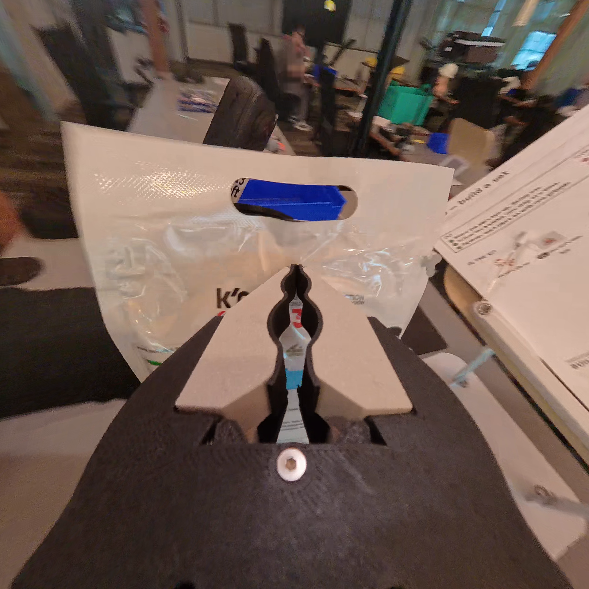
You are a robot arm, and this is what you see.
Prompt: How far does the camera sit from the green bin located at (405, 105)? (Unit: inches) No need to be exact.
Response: 99 inches

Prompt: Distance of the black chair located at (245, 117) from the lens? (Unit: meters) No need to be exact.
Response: 0.17 meters

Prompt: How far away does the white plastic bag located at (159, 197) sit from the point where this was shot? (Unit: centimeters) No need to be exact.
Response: 12 centimeters

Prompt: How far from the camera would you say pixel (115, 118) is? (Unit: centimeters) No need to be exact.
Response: 169 centimeters

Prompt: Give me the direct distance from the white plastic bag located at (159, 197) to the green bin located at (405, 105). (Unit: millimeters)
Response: 3266 millimeters

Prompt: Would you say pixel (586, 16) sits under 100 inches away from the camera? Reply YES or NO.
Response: NO

